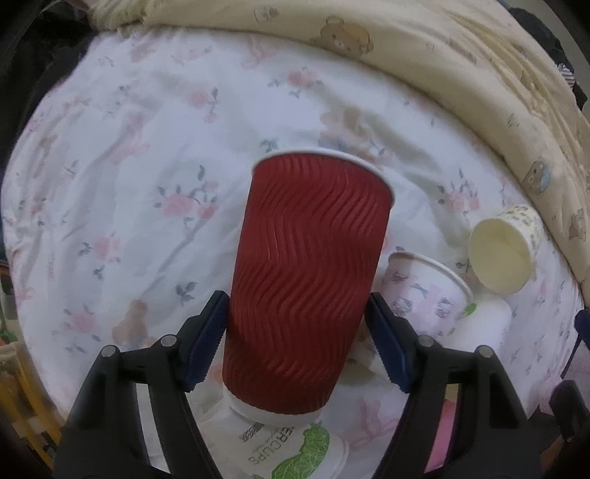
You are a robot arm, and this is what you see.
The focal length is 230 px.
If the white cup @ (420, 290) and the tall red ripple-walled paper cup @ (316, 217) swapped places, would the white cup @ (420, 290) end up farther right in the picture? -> no
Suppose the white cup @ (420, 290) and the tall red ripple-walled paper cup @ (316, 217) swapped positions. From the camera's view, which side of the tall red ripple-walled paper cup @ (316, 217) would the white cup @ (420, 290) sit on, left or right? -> left
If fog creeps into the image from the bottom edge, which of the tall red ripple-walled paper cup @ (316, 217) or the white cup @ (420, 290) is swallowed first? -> the white cup
